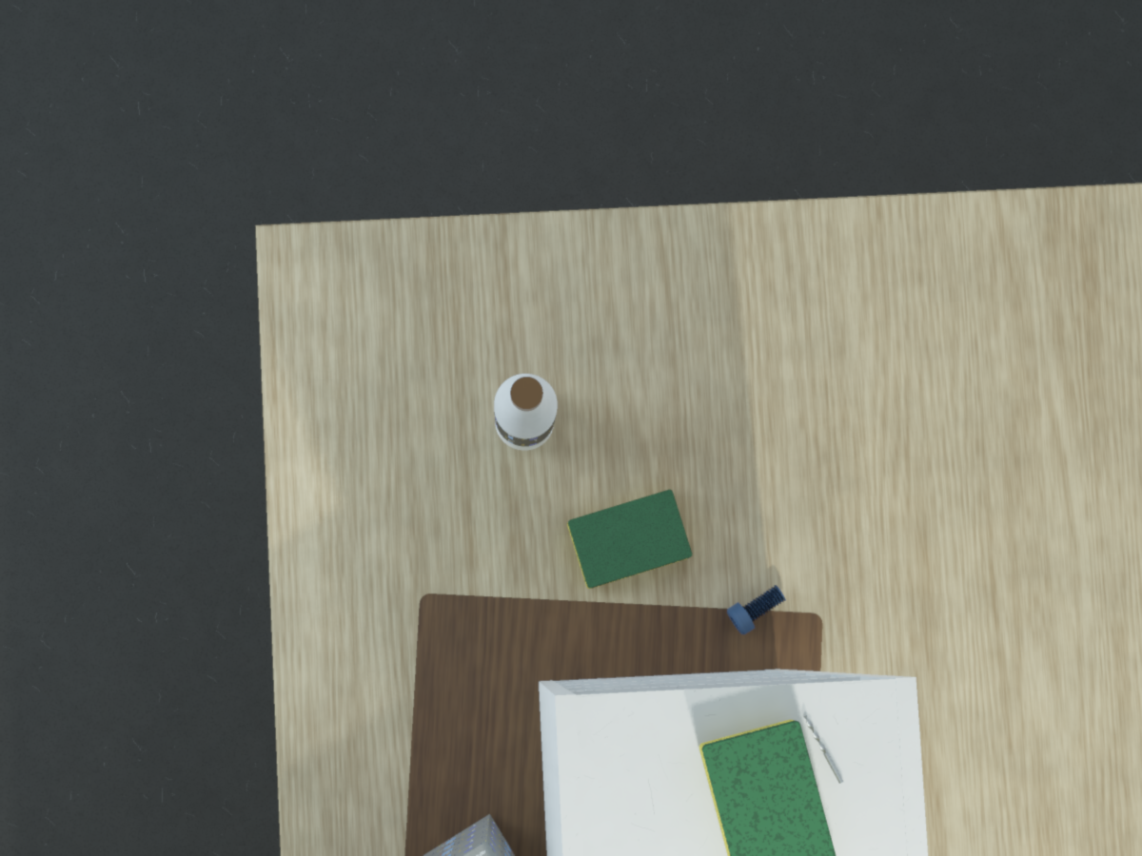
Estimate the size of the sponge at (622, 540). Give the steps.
Actual size ≈ 10.9 cm
Edge pixels: (577, 555), (682, 522)
Size in the image = sqrt((682 - 577)^2 + (555 - 522)^2) = 110 px
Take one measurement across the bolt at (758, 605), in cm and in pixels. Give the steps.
Actual size ≈ 5.8 cm
Edge pixels: (733, 623), (780, 591)
Size in the image = sqrt((780 - 733)^2 + (623 - 591)^2) = 57 px
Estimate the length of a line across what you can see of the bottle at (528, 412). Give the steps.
Actual size ≈ 5.7 cm
Edge pixels: (495, 412), (556, 412)
Size in the image = 556 - 495 = 61 px
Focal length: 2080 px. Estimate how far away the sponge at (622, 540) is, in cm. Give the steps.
Distance from the camera = focal length * actual size / size in the image = 2080 * 10.9 / 110 = 206.1 cm
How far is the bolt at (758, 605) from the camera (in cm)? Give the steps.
Distance from the camera = focal length * actual size / size in the image = 2080 * 5.8 / 57 = 211.6 cm
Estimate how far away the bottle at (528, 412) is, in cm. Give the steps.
Distance from the camera = focal length * actual size / size in the image = 2080 * 5.7 / 61 = 194.4 cm
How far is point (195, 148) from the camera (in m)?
3.09
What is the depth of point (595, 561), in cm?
207.6
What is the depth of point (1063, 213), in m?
2.16
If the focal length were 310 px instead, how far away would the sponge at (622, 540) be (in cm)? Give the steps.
Distance from the camera = focal length * actual size / size in the image = 310 * 10.9 / 110 = 30.7 cm
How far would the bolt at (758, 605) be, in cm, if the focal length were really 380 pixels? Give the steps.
Distance from the camera = focal length * actual size / size in the image = 380 * 5.8 / 57 = 38.7 cm
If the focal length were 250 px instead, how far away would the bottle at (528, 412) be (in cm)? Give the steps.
Distance from the camera = focal length * actual size / size in the image = 250 * 5.7 / 61 = 23.4 cm
